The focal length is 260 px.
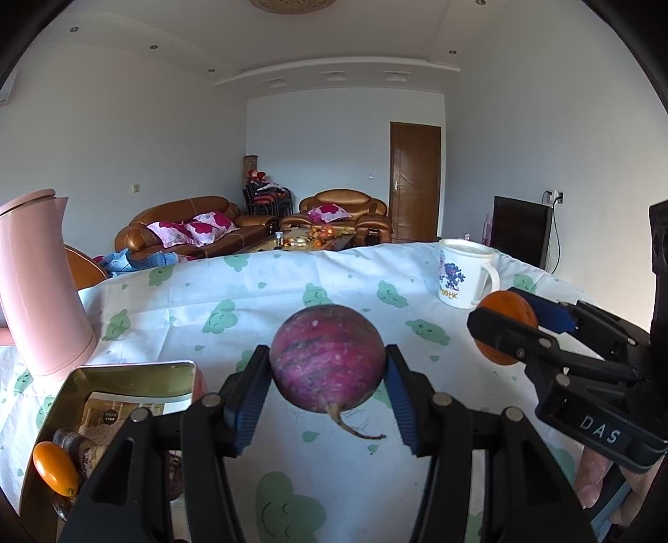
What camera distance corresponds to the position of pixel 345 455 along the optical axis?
15.8 cm

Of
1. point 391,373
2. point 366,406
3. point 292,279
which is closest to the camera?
point 391,373

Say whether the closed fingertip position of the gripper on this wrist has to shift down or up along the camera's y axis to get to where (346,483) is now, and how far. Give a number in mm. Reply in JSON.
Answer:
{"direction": "down", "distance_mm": 99}

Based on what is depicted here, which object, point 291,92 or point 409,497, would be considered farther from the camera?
point 291,92

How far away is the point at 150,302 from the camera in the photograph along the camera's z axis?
0.321m

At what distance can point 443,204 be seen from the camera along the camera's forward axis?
3860 mm

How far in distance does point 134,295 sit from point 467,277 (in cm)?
51.8

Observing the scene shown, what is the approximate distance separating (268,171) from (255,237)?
190.7 centimetres

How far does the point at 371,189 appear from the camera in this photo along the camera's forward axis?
4012mm

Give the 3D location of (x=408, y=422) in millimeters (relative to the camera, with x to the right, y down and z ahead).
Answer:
(27, 46, 74)

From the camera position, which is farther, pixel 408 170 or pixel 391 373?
pixel 408 170

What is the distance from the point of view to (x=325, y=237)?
2.111 metres

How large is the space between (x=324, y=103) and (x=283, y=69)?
1044 mm

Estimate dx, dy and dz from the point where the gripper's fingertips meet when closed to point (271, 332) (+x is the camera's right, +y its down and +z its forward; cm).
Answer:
(-6.9, 2.4, 18.2)

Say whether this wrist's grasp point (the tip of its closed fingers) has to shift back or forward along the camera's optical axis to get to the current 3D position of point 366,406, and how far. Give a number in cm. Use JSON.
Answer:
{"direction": "forward", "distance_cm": 7.4}

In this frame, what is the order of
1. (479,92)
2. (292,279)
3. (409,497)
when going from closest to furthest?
(409,497) → (292,279) → (479,92)

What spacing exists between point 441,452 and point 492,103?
114.31 inches

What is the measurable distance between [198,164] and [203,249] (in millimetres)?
1715

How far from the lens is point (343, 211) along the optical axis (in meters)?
3.444

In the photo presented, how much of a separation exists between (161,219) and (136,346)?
261.5 cm

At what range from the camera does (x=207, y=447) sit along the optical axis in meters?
0.053

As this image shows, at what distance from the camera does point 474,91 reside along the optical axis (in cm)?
195.1

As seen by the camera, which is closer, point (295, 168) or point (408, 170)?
point (408, 170)

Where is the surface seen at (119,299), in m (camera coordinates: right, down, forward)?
(-0.331, 0.022, 0.307)

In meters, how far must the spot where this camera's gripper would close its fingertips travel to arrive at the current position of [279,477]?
0.103

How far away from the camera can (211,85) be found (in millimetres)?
2741

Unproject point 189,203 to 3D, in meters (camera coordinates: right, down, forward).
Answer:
(-1.697, -1.018, 2.721)
